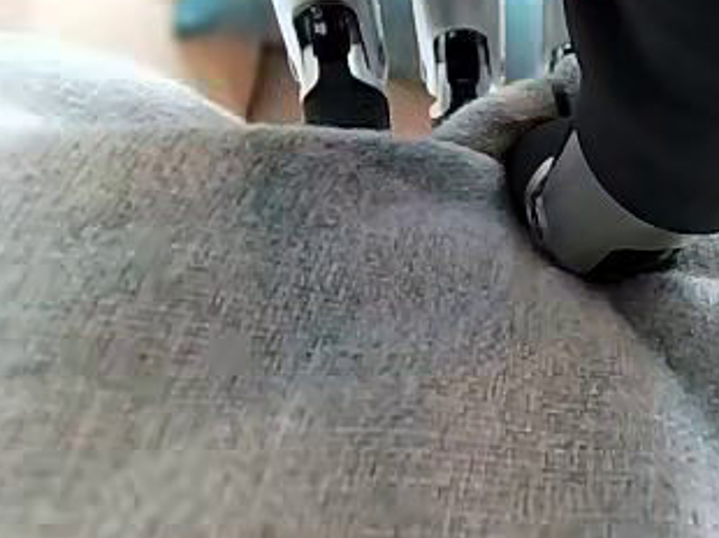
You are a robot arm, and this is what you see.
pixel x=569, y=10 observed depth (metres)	0.07
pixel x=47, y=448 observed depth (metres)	0.09
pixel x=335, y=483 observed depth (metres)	0.09
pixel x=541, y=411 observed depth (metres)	0.08
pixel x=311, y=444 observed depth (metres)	0.09
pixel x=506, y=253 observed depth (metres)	0.09
